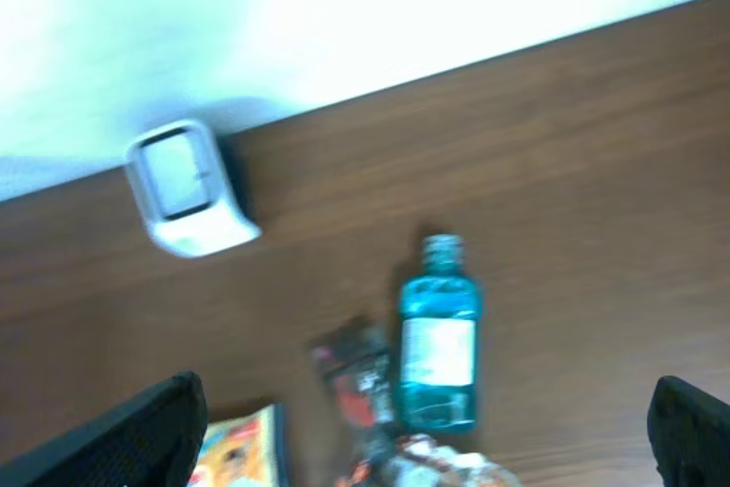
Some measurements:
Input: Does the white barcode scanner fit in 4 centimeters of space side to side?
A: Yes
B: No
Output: B
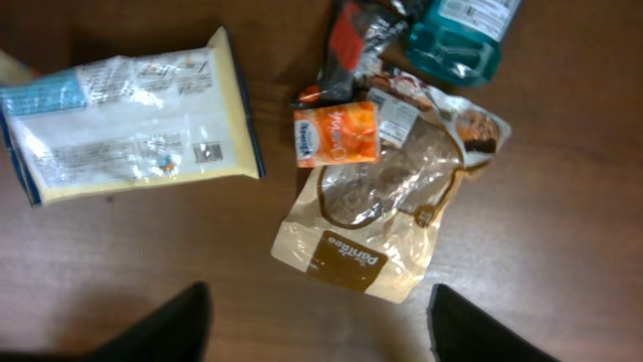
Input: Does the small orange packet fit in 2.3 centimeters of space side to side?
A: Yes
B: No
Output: B
